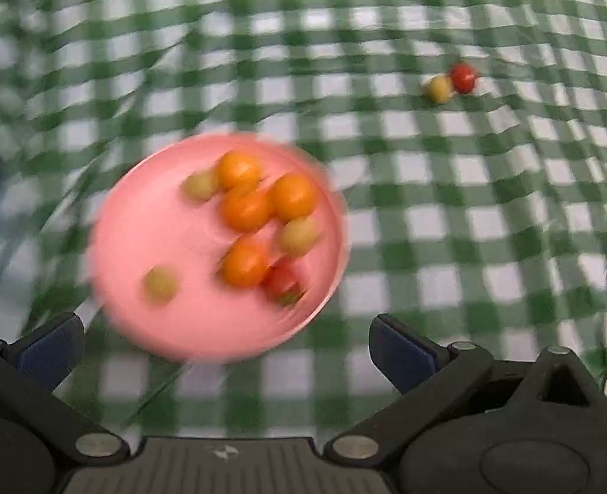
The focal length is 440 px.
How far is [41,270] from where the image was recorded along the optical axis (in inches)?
11.79

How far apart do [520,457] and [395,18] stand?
1.751 ft

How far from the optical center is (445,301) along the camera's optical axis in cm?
32.8

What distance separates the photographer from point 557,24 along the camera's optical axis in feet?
1.540

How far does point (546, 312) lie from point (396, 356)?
0.849 feet

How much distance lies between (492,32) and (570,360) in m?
0.520

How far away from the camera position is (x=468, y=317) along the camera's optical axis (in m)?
0.320

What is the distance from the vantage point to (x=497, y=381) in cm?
9.0

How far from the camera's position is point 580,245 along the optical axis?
0.351 m

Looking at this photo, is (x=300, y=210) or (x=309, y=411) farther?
(x=300, y=210)

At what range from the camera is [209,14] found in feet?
1.537

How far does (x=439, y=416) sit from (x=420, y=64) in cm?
45.8

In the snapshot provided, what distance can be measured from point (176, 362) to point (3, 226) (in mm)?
199

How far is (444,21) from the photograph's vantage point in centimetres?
48.1

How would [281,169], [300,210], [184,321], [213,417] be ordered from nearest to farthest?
[213,417] → [184,321] → [300,210] → [281,169]

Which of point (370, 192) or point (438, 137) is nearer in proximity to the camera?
point (370, 192)

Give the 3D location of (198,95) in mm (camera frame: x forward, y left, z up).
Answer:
(426, 106, 157)

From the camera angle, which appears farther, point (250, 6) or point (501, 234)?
point (250, 6)

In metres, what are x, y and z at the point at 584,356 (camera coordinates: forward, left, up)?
(0.301, -0.237, -0.093)

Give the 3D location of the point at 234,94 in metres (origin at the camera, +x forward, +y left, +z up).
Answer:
(0.429, 0.069, 0.157)

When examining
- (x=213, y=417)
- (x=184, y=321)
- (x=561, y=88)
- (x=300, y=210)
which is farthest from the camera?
(x=561, y=88)

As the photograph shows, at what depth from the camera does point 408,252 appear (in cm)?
35.0

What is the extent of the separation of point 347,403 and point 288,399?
1.64 inches
